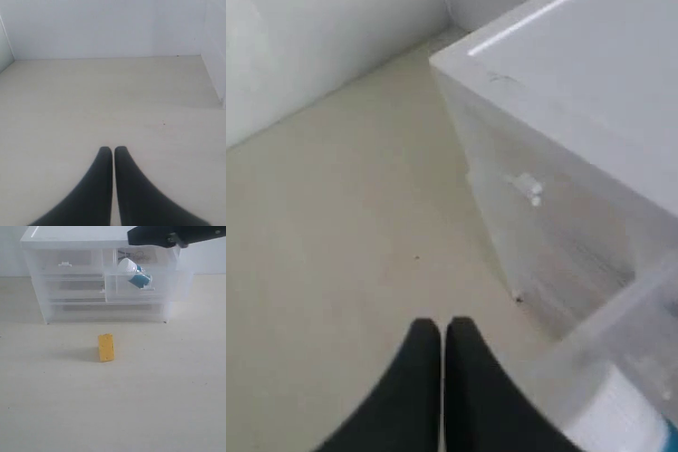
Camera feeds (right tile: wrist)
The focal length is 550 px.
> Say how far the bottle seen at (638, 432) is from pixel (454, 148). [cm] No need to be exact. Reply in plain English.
Between the bottle seen at (638, 432) and pixel (454, 148), the distance is 58cm.
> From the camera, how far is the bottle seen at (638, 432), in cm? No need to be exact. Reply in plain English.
Relative to the camera, the bottle seen at (638, 432) sits at a depth of 16cm.
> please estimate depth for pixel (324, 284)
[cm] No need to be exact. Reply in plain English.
The distance between the lens and pixel (324, 284) is 60cm.
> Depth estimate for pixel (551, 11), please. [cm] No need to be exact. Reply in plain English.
Relative to the camera, pixel (551, 11) sits at a depth of 35cm.
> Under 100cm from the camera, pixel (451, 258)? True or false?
True
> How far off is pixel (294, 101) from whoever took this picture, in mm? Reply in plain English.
Pixel (294, 101) appears at a camera distance of 891mm.
